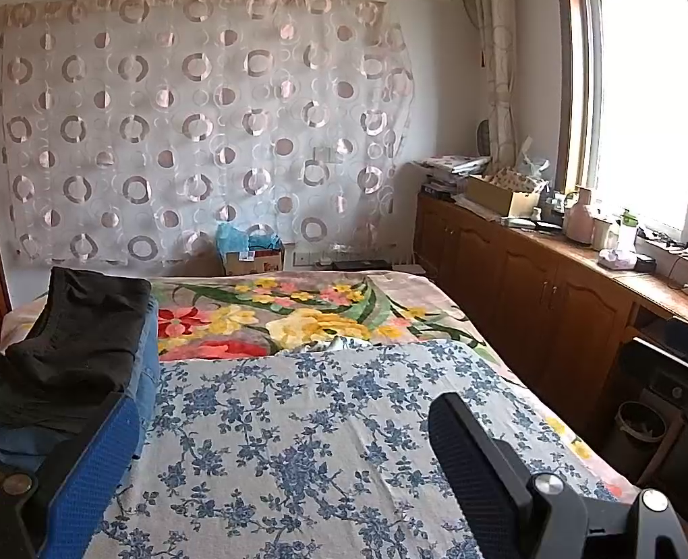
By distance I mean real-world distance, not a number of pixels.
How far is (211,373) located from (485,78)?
2.298 m

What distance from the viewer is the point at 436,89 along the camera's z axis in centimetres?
227.5

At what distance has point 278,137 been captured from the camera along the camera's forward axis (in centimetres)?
207.7

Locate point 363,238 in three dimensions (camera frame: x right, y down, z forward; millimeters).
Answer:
(113, -236, 2411)

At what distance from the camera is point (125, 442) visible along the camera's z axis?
9.3cm

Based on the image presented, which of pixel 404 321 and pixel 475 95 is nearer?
pixel 404 321

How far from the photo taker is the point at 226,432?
1.458ft

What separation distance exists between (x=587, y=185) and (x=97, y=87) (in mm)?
2488

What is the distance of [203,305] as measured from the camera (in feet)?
4.269

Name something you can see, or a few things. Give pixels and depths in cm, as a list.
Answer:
- blue-flowered sheet (293,513): 35.0 cm
- floral blanket (293,324): 125.6 cm

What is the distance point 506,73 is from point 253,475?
91.97 inches

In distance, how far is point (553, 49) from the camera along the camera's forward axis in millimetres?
1749

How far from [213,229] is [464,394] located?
1838 mm

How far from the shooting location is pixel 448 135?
7.883 ft

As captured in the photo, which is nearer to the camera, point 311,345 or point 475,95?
point 311,345

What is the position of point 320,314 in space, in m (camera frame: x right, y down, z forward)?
(-0.075, 0.113, 1.346)

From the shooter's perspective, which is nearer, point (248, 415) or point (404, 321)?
point (248, 415)

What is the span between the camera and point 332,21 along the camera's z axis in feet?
6.354
